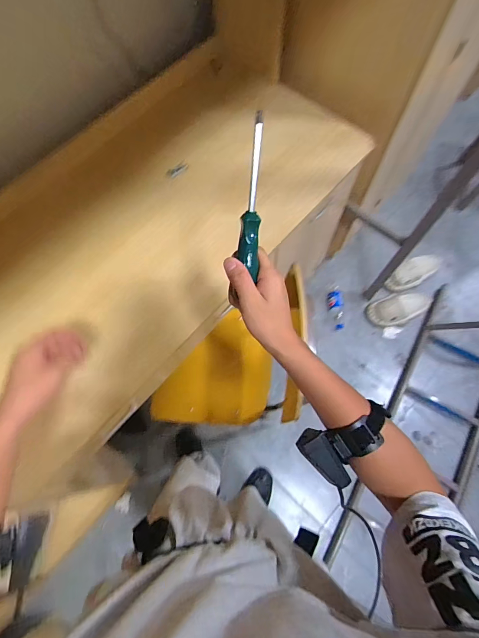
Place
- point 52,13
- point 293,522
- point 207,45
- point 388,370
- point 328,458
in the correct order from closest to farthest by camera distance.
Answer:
point 328,458 → point 52,13 → point 207,45 → point 293,522 → point 388,370

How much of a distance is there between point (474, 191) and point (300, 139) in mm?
1016

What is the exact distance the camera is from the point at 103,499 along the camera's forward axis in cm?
117.6

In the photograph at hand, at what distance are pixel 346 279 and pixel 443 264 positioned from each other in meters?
0.479

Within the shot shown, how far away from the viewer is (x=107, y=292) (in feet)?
2.713

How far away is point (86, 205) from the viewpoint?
2.983ft

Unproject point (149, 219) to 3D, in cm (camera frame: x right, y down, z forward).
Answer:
(-23.1, -25.6, 88.8)

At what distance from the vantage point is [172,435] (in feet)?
4.455

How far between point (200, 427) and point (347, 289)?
86.9 centimetres

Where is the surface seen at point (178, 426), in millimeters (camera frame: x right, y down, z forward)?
(-245, 433, 1384)

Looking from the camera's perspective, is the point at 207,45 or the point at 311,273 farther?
the point at 311,273

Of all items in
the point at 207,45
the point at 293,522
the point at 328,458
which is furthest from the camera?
the point at 293,522

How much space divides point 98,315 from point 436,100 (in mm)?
1145

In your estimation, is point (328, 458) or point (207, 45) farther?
point (207, 45)

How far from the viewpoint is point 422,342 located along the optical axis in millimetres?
1393

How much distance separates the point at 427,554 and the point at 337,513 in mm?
1055

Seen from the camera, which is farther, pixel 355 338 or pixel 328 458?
pixel 355 338

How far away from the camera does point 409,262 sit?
1.460 metres

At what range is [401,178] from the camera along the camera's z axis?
139.8cm

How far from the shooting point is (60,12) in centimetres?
82.5

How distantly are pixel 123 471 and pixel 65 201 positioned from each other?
957 millimetres

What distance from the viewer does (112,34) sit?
0.909m

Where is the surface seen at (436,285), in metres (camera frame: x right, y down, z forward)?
(0.860, -0.147, 1.503)
